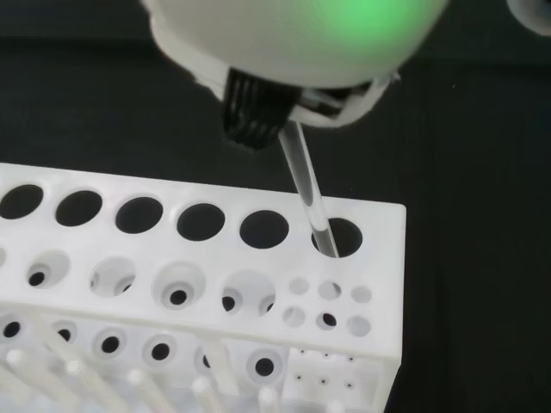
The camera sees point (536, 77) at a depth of 0.403 m.
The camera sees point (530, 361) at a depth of 0.274 m.
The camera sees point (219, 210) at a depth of 0.242 m.
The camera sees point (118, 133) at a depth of 0.385 m.
